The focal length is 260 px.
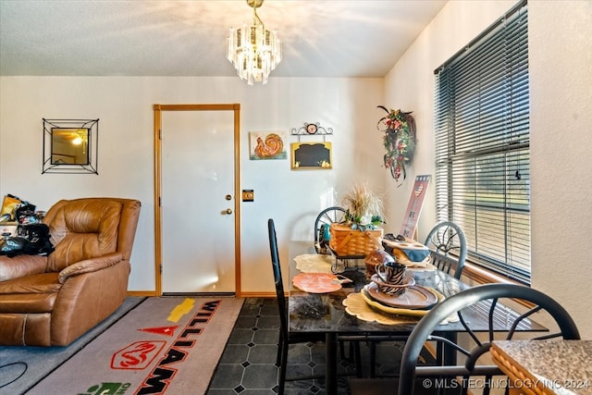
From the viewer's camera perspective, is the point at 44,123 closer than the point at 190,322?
No

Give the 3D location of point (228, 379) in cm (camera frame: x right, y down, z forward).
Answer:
(-43, 116, 165)

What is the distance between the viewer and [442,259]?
5.24 ft

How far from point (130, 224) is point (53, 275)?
2.26 feet

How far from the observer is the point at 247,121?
9.64 ft

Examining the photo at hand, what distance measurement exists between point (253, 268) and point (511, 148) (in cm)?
251

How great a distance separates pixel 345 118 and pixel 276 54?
1552mm

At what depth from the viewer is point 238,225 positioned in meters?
2.94

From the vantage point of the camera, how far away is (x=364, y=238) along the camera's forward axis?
4.94 feet

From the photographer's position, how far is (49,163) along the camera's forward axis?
292 centimetres

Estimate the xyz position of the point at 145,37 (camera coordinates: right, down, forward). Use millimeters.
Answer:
(-1253, -1334, 2172)

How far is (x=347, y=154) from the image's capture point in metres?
2.99

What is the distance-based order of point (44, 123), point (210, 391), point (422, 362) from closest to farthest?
point (210, 391) → point (422, 362) → point (44, 123)

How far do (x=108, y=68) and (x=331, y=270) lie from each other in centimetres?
306

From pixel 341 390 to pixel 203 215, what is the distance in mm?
2130

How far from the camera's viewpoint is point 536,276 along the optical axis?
3.69ft

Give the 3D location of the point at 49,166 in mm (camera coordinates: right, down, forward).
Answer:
(-2765, -353, 2922)

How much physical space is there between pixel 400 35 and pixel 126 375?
3210mm

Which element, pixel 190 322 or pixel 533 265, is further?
pixel 190 322

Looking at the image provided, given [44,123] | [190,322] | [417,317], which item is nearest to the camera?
[417,317]

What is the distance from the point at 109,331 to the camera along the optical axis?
219cm

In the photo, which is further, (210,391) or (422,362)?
(422,362)

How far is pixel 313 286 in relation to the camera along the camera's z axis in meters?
1.23
